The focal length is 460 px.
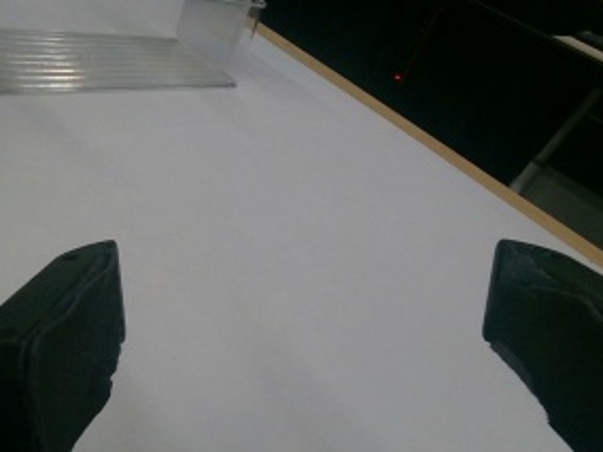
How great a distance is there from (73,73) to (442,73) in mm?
1668

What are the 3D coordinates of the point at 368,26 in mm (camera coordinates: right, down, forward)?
(210, -636, 1504)

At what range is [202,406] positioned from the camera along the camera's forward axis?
173 millimetres

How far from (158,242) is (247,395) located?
9.1cm

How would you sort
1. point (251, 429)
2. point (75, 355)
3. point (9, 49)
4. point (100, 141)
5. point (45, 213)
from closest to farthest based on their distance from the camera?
point (75, 355) → point (251, 429) → point (45, 213) → point (100, 141) → point (9, 49)

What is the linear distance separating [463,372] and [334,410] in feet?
0.281

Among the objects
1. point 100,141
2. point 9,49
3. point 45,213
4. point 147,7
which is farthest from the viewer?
point 147,7

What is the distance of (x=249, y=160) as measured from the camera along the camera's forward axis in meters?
0.327

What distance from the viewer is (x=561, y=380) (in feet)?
0.266

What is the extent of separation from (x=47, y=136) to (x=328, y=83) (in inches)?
12.89

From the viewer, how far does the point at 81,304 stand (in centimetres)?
7.1

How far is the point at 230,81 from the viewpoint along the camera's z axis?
1.361ft

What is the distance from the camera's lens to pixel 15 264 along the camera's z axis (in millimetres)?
186

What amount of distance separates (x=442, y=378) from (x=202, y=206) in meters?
0.158

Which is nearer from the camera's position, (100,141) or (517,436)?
(517,436)

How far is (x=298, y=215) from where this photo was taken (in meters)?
0.298

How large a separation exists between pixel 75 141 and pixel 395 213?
0.734ft

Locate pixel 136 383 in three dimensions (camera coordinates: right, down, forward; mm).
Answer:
(-62, 60, 169)

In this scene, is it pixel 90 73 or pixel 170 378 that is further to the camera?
pixel 90 73

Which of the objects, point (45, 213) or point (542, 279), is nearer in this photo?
point (542, 279)

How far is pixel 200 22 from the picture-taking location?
41.4 centimetres

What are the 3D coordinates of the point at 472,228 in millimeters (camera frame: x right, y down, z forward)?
(134, 2, 377)

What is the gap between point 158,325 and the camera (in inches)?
7.55
